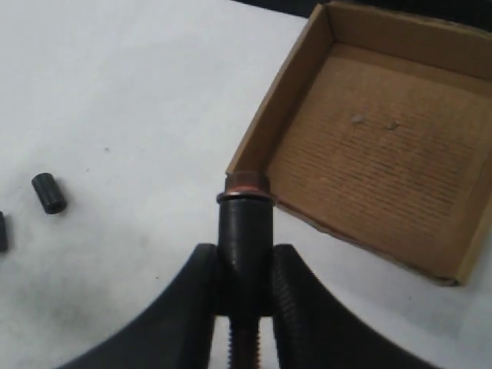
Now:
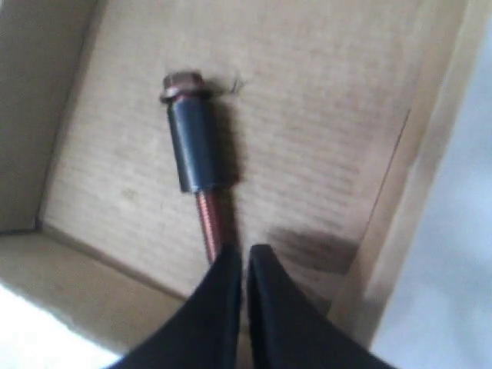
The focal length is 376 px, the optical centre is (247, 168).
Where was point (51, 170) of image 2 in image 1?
[269, 159]
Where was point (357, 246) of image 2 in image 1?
[461, 213]
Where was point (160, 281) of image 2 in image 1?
[337, 226]
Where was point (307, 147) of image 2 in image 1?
[434, 161]
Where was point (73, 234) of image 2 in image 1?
[280, 196]
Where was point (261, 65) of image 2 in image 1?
[408, 118]
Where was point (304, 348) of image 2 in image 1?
on the gripper
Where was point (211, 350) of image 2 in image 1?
on the gripper
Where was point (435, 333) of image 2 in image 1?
out of view
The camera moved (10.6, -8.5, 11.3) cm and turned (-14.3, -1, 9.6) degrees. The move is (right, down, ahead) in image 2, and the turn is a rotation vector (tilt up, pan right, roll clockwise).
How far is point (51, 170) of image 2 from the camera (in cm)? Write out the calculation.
In image 1: (269, 159)
Lens distortion: small
Corrected for the turn = (269, 159) rotated by (14.3, 1, -9.6) degrees = (267, 59)
Parallax in x = 267 - 51 = 216 px
Pixels from centre = 267 - 247 = 20 px
Depth = (focal length * move right - pixels from centre * move ahead) / parallax = (376 * 10.6 - 20 * 11.3) / 216 = (3985.6 - 226) / 216 = 3759.6 / 216 = 17.4 cm
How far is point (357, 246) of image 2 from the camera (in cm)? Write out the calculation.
In image 1: (461, 213)
Lens distortion: small
Corrected for the turn = (461, 213) rotated by (14.3, 1, -9.6) degrees = (469, 81)
Parallax in y = 81 - 246 = -165 px
Pixels from centre = 81 - 168 = -87 px
Depth = (focal length * move down - pixels from centre * move ahead) / parallax = (376 * (-8.5) - (-87) * 11.3) / (-165) = (-3196 - (-983.1)) / (-165) = -2212.9 / (-165) = 13.4 cm
